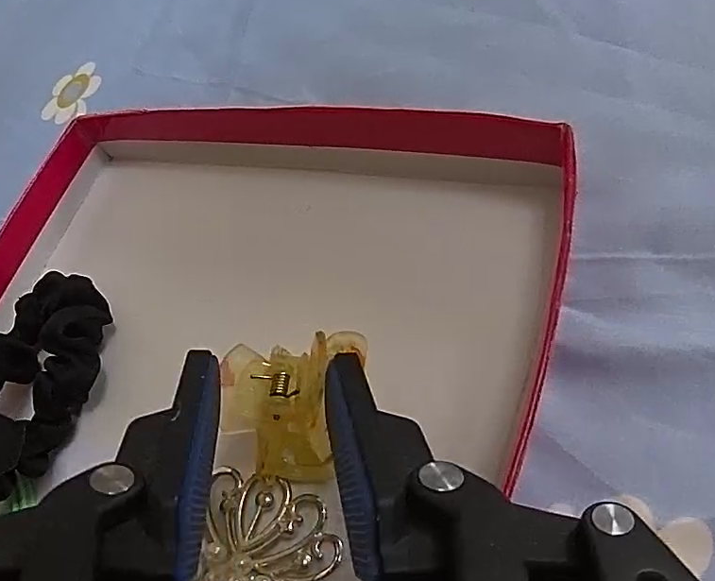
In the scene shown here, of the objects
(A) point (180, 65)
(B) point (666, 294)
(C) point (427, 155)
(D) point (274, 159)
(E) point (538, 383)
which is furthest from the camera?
(A) point (180, 65)

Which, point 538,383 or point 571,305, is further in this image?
point 571,305

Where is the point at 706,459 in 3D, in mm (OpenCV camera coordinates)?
(88, 44, 122)

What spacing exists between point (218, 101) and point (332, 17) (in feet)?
0.21

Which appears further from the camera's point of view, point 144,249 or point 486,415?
point 144,249

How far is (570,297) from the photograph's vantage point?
0.15 metres

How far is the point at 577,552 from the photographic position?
73 millimetres

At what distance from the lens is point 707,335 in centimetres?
13.5

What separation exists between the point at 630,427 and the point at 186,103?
0.724 feet

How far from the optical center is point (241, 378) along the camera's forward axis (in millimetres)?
146

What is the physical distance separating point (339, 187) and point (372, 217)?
1.8cm

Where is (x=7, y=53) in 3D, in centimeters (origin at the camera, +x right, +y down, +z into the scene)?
(-26.1, -17.6, 35.5)

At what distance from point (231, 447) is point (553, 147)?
0.409 feet

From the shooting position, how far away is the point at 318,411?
0.466 ft

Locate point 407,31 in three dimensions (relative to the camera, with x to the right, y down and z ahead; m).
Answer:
(0.023, -0.103, 0.219)

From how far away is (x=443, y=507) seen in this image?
0.08m

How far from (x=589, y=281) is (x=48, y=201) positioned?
216 mm

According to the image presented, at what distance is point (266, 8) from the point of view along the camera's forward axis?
25.9 cm

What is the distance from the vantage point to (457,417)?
0.15 metres

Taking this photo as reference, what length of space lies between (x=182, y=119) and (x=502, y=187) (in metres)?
0.12

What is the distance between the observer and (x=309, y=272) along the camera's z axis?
184 millimetres

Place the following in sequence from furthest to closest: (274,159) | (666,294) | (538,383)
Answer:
(274,159) → (666,294) → (538,383)

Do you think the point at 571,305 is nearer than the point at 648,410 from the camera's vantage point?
No
